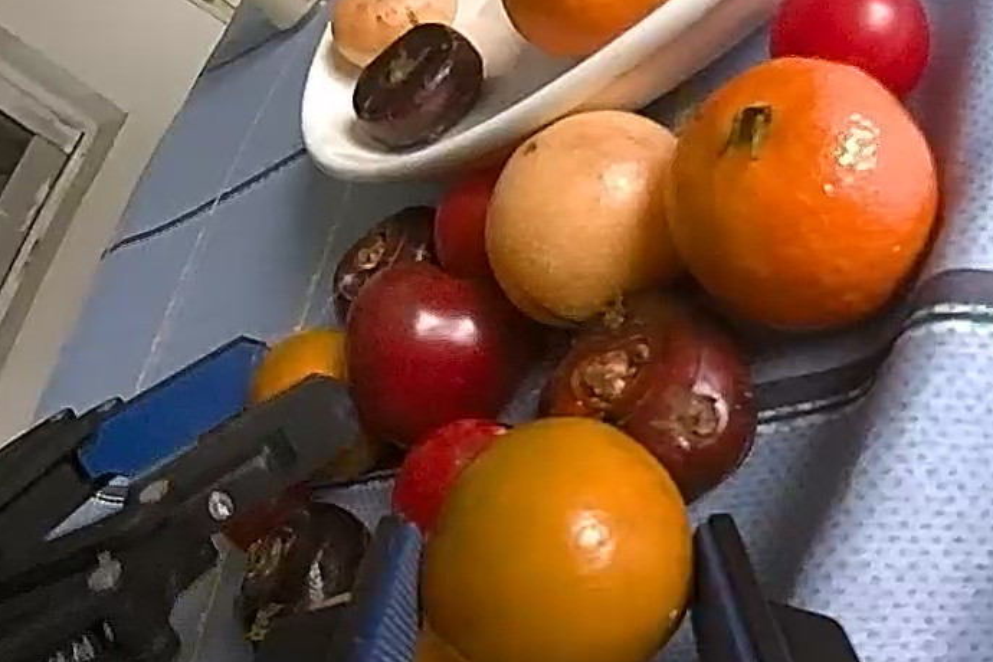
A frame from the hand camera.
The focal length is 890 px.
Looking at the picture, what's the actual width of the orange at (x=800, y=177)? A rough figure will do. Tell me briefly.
For the orange at (x=800, y=177), the width is 43 mm.
